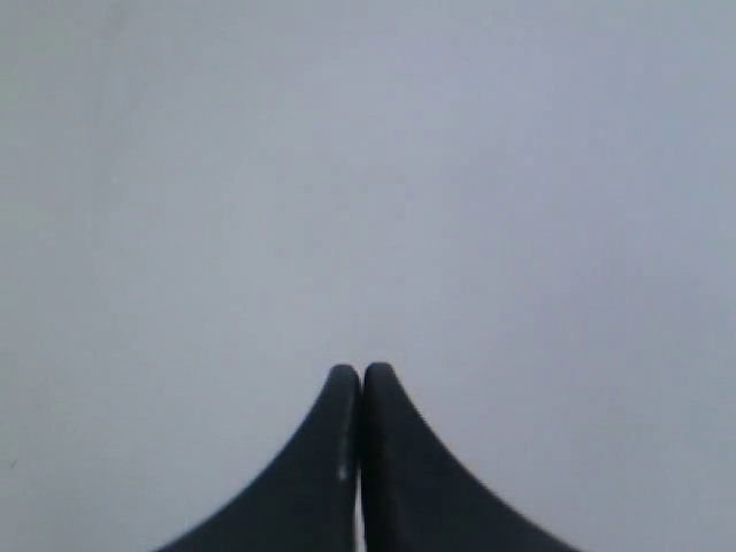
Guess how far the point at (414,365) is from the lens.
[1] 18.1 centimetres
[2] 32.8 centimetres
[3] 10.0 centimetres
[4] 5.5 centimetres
[2]
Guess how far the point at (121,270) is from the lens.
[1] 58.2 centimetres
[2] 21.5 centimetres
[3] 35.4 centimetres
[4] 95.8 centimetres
[3]
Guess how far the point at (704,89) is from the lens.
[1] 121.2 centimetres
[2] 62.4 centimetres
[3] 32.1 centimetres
[3]
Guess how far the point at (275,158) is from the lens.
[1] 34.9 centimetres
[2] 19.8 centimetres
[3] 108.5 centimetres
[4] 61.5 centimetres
[1]
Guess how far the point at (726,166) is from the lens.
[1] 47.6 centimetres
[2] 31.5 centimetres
[2]
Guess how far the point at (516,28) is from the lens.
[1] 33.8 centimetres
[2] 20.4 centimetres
[1]
